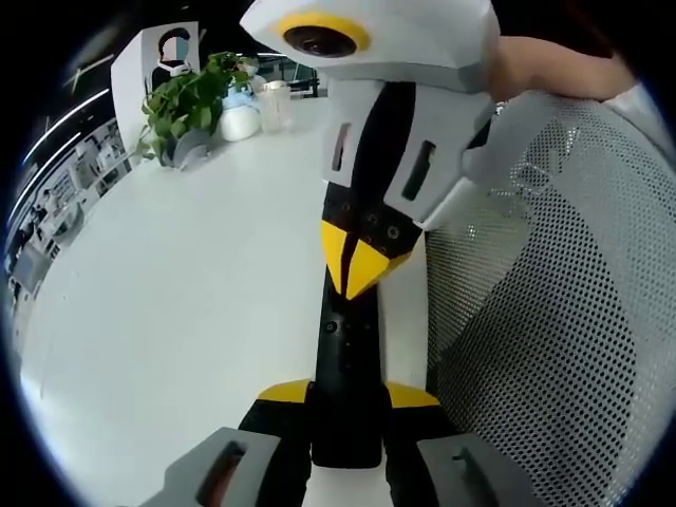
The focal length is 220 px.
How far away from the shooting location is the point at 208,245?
211 millimetres

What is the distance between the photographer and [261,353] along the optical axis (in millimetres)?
143

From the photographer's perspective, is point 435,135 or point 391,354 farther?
point 391,354

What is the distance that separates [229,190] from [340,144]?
0.821 feet

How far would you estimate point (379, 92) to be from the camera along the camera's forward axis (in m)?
0.082

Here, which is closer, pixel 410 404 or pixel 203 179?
pixel 410 404

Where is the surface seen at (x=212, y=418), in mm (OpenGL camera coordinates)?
(-96, -105, -108)

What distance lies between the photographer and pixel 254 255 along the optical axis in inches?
7.90

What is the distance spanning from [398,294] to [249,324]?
4.66 inches

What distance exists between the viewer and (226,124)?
1.349 ft

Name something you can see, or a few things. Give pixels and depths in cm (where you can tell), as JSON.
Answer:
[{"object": "white round table", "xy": [158, 297], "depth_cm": 16.8}, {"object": "potted plant", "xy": [188, 100]}, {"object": "cup", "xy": [276, 102], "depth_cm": 40.0}, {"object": "slim black remote", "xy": [343, 354], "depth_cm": 11.6}]

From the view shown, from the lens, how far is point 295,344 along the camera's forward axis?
0.148m

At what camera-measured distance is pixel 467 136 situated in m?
0.063

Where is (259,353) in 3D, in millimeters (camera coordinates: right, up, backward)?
(-64, -61, -143)

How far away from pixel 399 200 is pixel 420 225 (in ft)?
0.052

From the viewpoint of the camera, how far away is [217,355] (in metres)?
0.139

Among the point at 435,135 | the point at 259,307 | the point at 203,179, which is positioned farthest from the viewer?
the point at 203,179

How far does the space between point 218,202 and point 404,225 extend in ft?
0.895
